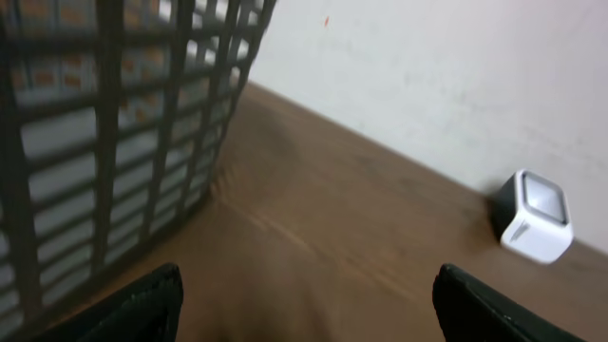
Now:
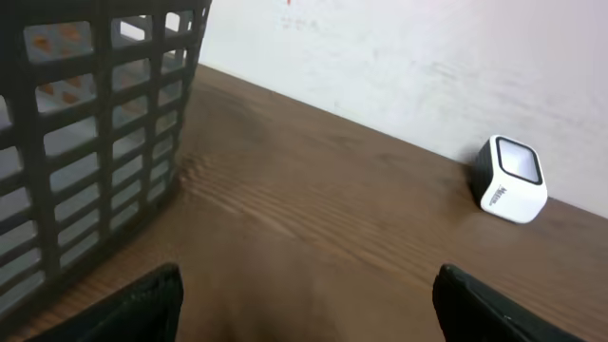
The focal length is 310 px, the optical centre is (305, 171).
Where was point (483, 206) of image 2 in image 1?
[503, 242]
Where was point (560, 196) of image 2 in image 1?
[587, 239]
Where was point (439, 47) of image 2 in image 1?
[470, 79]
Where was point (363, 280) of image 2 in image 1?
[379, 305]
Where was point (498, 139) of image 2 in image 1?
[524, 173]
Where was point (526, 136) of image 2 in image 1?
[552, 173]
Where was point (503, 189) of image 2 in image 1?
[527, 225]
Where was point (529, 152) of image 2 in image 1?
[556, 190]
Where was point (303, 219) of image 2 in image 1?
[324, 238]
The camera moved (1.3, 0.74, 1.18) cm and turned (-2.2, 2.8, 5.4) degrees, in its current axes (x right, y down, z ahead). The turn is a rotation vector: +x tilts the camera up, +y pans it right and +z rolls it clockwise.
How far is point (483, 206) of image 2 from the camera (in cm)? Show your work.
Same point in image 1: (503, 242)
Lens distortion: small
Without the rotation = (503, 242) rotated by (2.2, -2.8, -5.4) degrees = (486, 210)
Parallax in y = 210 - 206 = 4 px, too small to triangulate
Depth by eye ≈ 46.7 cm
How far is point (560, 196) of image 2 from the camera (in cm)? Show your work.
Same point in image 1: (587, 239)
Lens distortion: small
Without the rotation = (587, 239) rotated by (2.2, -2.8, -5.4) degrees = (563, 199)
Parallax in x = 563 - 560 = 3 px, too small to triangulate
Depth by eye ≈ 57.4 cm
